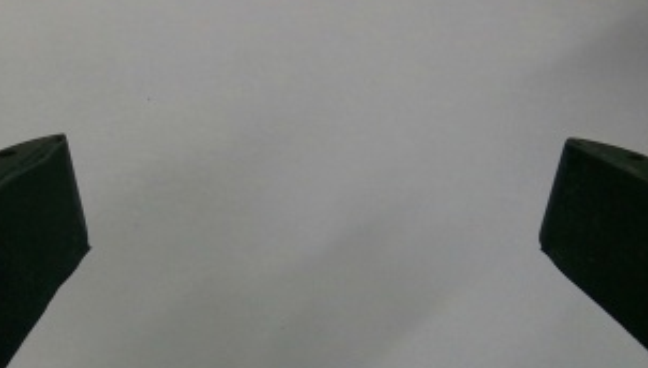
### From the camera, how far is the surface at [640, 174]? I need it in centimeters. Round it.
7cm

### The surface at [336, 349] or the surface at [371, 210], which one's closer?
The surface at [336, 349]

### the camera and the surface at [210, 283] more than 7.4cm apart? True or false?
True

### distance camera the surface at [195, 20]
I need it in centimeters. Round it.
25cm

### Where along the depth axis is the surface at [398, 264], counting from the camera? I need it in centimeters. Round it.
18cm

### Less than 40cm between the lens and the surface at [82, 354]? True or false?
True

